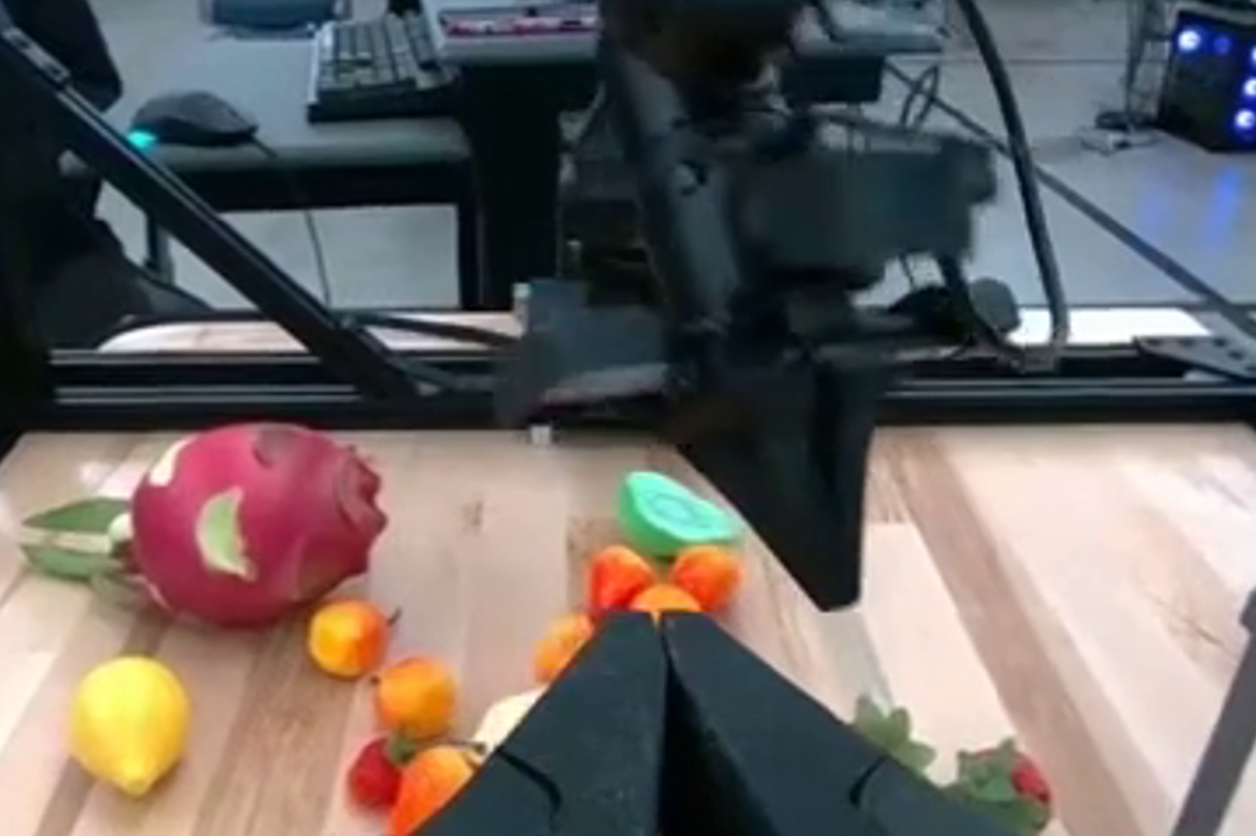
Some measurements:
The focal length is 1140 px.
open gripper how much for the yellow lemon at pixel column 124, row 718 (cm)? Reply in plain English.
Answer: It's about 4.0 centimeters across.
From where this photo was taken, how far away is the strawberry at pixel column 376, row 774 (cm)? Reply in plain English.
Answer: The strawberry at pixel column 376, row 774 sits about 41.0 centimeters away.
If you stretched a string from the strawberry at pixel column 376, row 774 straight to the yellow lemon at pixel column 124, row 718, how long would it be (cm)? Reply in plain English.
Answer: Best guess: 9.2 centimeters.
